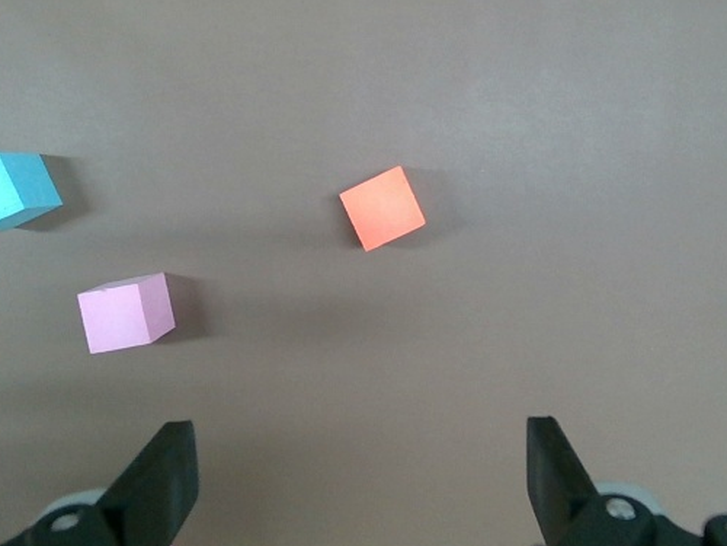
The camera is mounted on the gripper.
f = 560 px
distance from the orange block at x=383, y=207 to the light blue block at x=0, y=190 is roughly 14 in
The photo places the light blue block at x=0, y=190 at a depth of 21 in.
